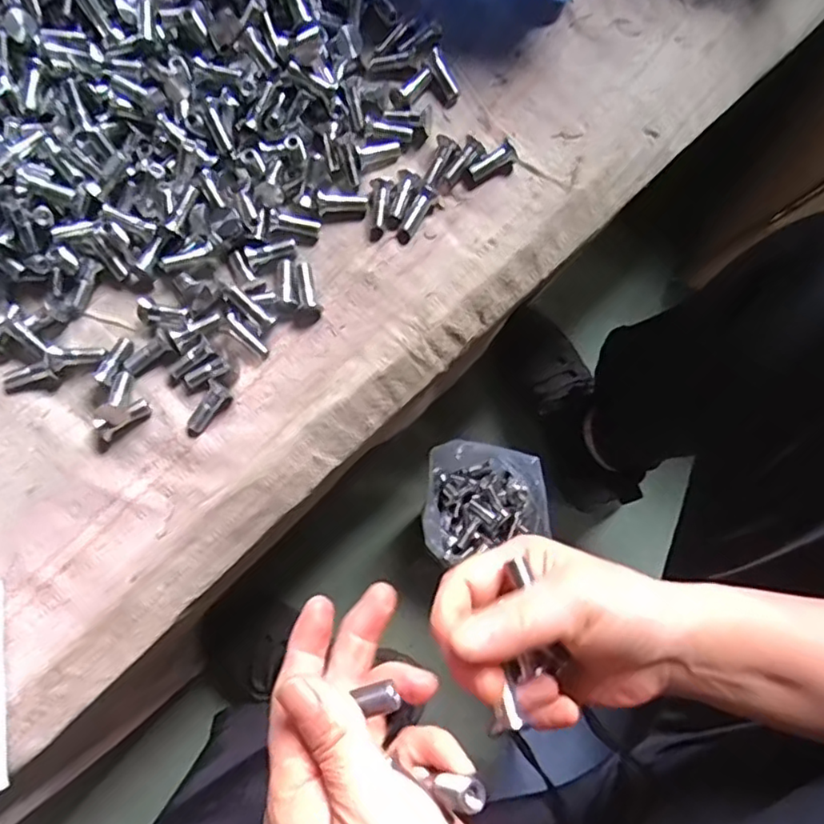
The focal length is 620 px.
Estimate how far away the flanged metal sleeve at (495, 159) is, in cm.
44.4
